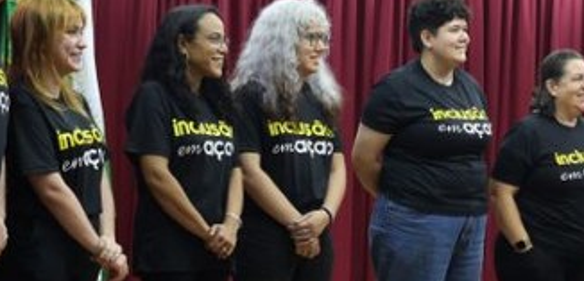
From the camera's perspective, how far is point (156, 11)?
7.79 metres

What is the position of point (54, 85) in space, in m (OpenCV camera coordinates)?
(-0.57, -0.13, 3.64)

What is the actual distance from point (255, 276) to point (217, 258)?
0.24 metres

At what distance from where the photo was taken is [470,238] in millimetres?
4472

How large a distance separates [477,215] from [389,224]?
0.94 ft

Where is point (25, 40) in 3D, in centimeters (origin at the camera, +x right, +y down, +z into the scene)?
(-64, -24, 361)

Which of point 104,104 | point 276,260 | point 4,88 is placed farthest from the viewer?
point 104,104

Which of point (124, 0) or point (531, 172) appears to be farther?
point (124, 0)

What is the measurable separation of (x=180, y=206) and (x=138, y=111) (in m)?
0.27

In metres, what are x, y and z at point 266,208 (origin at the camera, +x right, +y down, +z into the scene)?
(-0.07, 0.19, 4.07)

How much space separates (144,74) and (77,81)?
1.75m

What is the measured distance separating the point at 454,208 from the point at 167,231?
3.28ft

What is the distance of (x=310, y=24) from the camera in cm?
415

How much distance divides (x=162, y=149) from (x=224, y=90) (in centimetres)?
28

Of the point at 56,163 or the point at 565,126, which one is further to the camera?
the point at 565,126

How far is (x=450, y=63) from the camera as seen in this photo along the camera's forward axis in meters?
4.47

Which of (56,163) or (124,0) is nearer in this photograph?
(56,163)

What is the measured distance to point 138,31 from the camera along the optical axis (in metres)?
7.74

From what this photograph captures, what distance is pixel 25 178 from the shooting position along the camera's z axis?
11.6 ft

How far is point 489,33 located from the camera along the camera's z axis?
8591mm

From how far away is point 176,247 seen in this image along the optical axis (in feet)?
12.4

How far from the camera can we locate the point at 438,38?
4.43 m

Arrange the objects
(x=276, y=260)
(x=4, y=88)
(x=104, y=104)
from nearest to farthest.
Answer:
(x=4, y=88)
(x=276, y=260)
(x=104, y=104)
